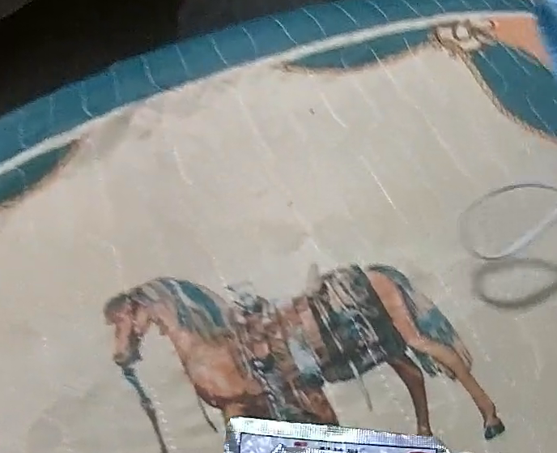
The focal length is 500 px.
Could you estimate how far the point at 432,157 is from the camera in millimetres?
213

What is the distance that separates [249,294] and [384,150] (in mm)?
89

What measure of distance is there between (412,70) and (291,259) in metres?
0.127

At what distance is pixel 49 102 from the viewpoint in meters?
0.253

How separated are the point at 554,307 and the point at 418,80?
0.133m

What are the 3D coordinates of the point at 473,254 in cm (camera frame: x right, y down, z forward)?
(7.5, 0.9, 18.3)

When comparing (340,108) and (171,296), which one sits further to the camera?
(340,108)

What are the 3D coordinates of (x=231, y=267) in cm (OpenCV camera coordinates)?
(-1.8, 1.5, 19.0)

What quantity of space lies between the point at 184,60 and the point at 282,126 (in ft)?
0.245

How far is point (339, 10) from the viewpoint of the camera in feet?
0.898

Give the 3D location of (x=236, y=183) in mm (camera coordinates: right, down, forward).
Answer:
(-18, -19, 214)

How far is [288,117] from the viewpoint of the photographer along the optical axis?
233 mm

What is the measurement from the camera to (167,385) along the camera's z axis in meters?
0.164

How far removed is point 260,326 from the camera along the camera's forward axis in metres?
0.175

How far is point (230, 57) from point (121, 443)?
7.64 inches

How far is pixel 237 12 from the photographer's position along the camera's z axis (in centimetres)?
73.5

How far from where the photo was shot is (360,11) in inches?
10.72

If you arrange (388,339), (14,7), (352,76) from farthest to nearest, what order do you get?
(14,7) > (352,76) > (388,339)

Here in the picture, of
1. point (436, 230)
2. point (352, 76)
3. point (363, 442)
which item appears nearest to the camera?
point (363, 442)

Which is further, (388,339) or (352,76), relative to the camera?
(352,76)

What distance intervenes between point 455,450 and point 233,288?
9.8 cm

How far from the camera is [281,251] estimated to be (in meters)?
0.192

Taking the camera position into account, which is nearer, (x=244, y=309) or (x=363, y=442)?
(x=363, y=442)
